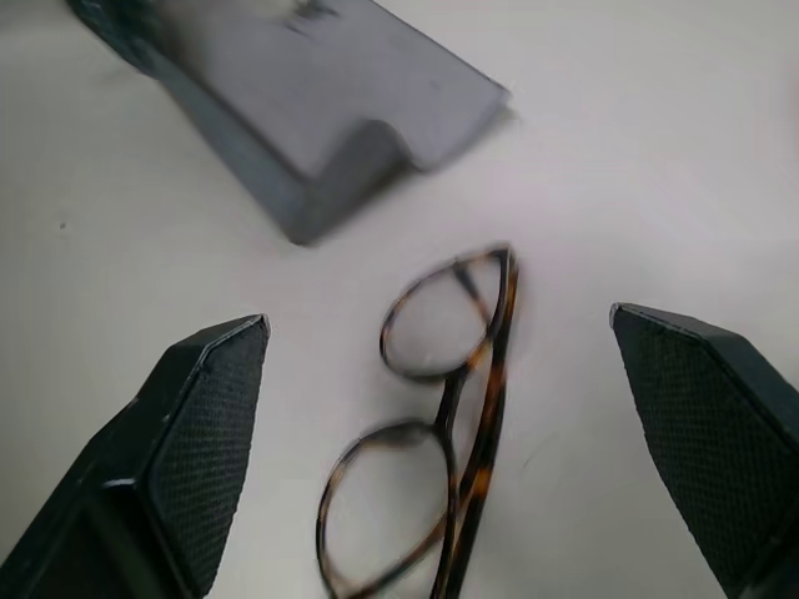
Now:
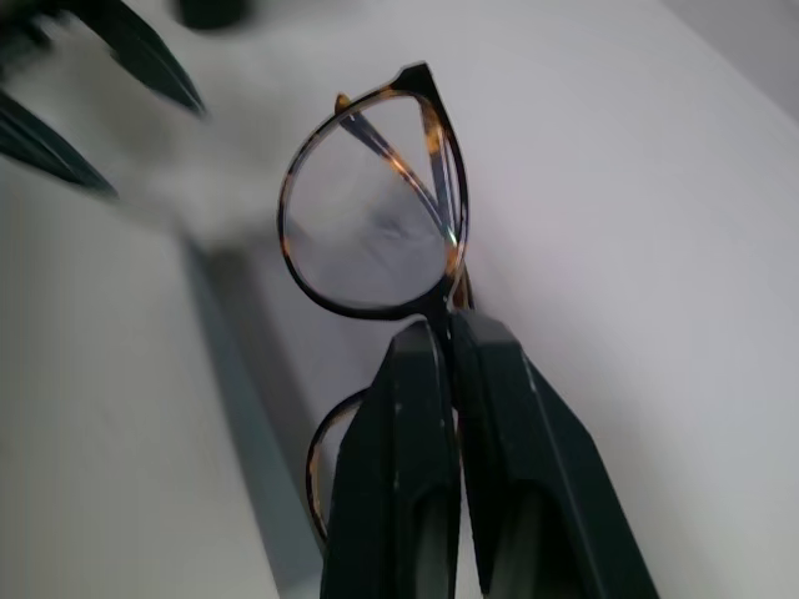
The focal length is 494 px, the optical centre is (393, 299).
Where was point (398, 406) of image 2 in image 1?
on the gripper
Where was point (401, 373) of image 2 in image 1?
on the gripper
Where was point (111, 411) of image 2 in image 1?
[59, 225]
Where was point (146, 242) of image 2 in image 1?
[55, 114]
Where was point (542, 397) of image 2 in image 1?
on the gripper
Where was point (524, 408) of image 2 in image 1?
on the gripper
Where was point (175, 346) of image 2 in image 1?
[101, 169]
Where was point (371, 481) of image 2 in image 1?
on the gripper
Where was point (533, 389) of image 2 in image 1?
on the gripper
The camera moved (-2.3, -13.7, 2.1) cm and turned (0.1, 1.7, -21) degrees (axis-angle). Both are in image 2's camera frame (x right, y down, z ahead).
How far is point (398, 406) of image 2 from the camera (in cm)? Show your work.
Match in image 1: it moves with the camera, so can't triangulate
Depth ~ 6.7 cm
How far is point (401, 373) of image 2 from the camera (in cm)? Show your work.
Match in image 1: it moves with the camera, so can't triangulate
Depth ~ 7.3 cm
